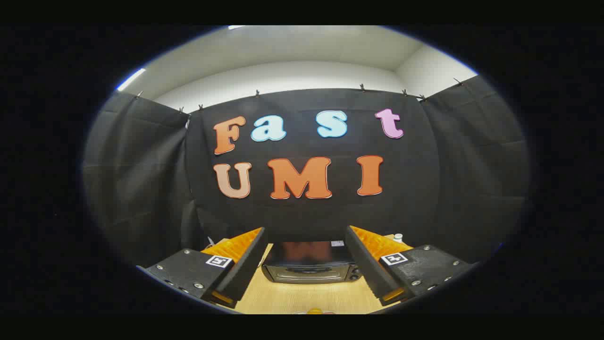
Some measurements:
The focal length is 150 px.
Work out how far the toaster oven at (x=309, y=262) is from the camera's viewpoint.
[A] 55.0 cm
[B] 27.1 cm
A
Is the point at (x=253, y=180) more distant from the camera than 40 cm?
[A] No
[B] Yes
B
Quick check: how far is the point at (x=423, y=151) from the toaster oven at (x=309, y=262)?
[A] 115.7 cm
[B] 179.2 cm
A
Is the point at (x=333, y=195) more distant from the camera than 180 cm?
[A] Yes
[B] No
B
